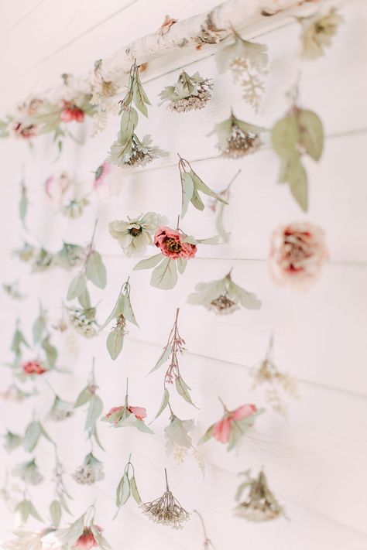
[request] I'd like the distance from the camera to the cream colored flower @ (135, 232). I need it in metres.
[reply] 1.226 m
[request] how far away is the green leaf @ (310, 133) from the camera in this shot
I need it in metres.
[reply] 0.980 m
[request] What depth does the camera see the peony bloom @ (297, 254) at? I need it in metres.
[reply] 0.997 m
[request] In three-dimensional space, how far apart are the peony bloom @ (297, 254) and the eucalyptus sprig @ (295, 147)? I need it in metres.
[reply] 0.140 m
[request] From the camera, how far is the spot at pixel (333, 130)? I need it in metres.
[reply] 1.038 m
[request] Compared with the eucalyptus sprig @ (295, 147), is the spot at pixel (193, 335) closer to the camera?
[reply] no
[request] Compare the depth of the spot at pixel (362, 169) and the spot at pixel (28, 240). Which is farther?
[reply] the spot at pixel (28, 240)
